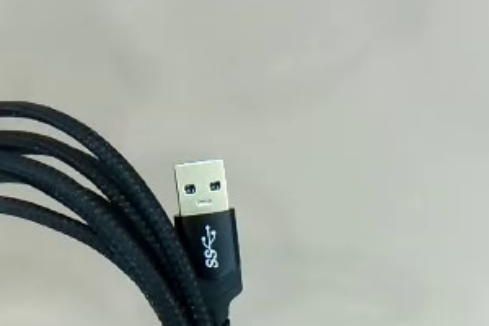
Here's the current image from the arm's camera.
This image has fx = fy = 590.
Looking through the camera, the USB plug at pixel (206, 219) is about 13.3 cm away.
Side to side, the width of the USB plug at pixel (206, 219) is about 1.2 cm.
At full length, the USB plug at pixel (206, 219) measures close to 3.6 cm.
